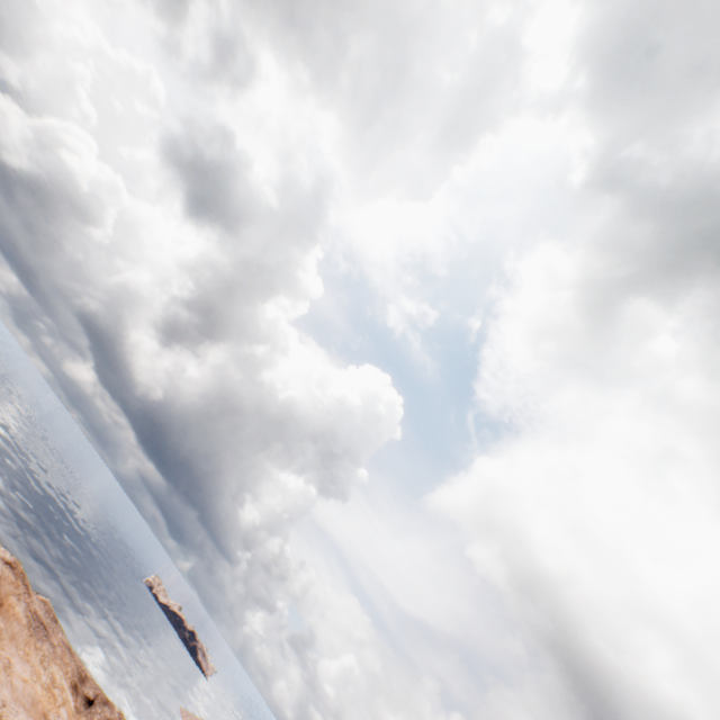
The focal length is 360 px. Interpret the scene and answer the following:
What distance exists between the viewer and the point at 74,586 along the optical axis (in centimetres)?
7606

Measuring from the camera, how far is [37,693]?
24.0m

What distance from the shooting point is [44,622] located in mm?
29781

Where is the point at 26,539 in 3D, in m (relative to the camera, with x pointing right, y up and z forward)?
(-63.41, -34.11, 68.44)

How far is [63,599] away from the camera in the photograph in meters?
67.4

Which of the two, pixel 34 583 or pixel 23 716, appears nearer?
pixel 23 716

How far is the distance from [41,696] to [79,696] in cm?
1274

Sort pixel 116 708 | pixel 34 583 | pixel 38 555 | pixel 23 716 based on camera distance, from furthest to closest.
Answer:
pixel 38 555, pixel 34 583, pixel 116 708, pixel 23 716

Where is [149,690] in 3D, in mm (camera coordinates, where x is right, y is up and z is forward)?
(-46106, -72171, 78688)

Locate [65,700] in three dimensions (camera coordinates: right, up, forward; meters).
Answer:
(-22.29, -25.79, 27.28)

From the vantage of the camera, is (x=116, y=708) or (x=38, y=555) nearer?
(x=116, y=708)

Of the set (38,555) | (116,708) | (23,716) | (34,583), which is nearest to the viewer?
(23,716)

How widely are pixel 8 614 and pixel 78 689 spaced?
14.9 meters

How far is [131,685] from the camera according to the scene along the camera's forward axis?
71.4m

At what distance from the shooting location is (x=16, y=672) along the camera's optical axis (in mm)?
23125

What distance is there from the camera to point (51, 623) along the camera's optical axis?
106 ft

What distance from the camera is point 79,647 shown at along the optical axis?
61.4m

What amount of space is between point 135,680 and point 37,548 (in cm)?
3442

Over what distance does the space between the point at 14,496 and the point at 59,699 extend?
70.8 meters

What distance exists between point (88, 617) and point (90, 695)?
51.3 metres

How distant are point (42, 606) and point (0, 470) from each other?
6730 cm

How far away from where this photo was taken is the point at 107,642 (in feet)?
242
